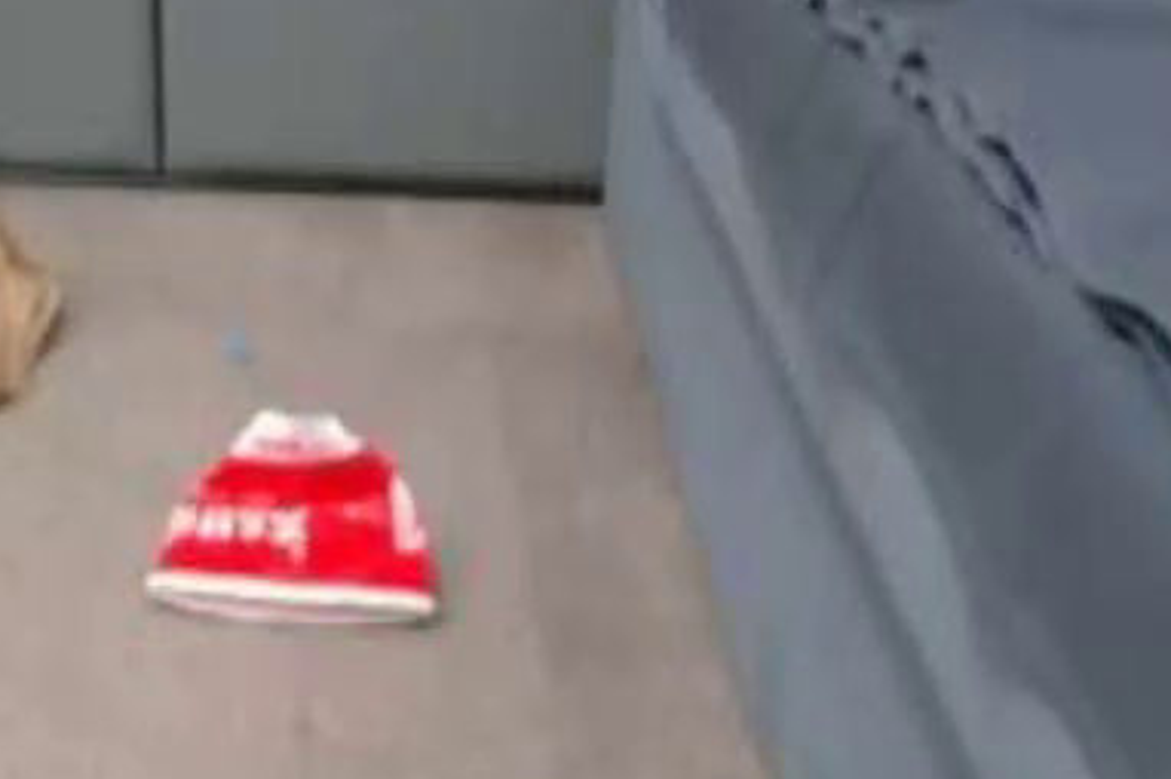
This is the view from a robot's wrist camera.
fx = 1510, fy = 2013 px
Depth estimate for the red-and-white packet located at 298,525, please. 36.4 inches
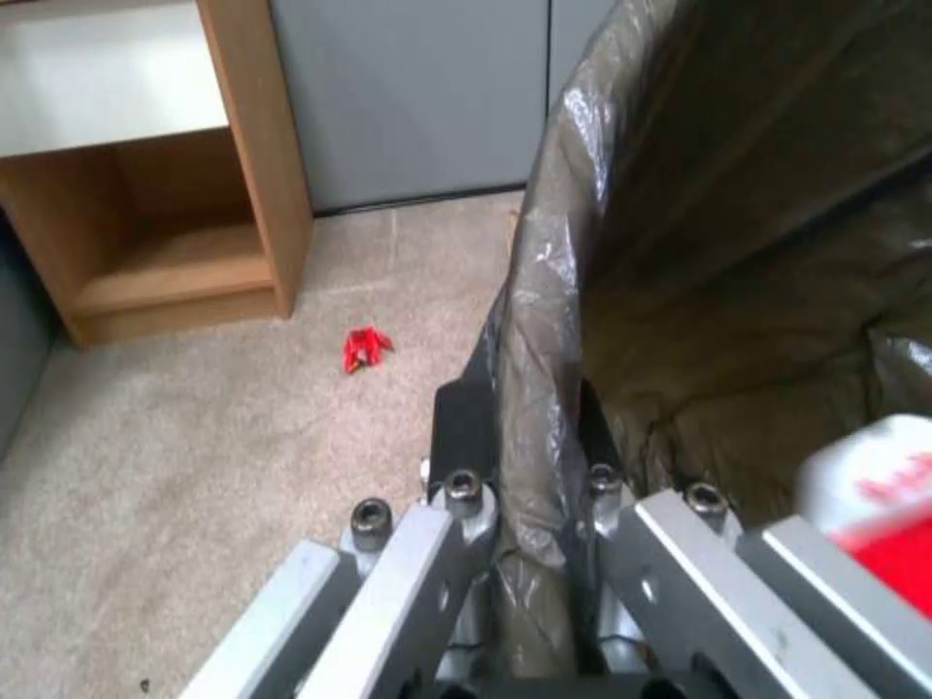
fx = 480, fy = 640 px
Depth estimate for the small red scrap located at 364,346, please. 32.6 inches
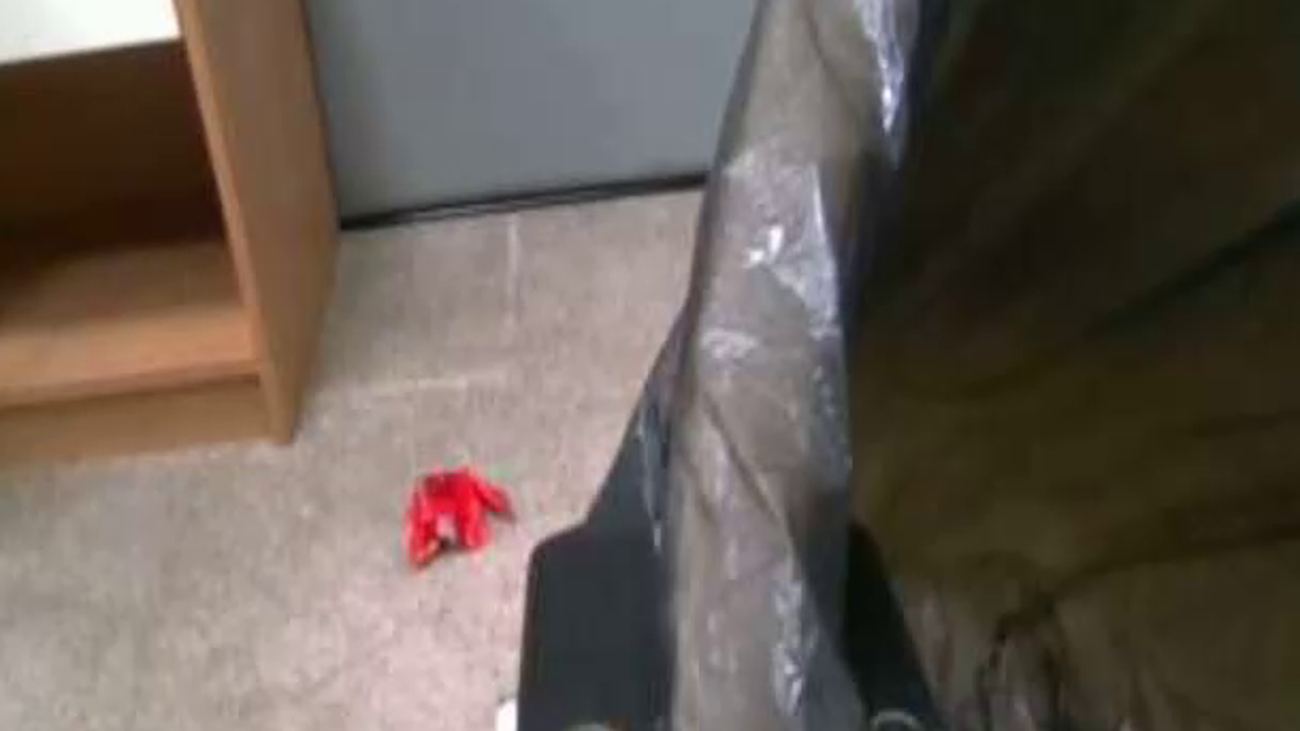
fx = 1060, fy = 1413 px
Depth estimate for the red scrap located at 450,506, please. 33.2 inches
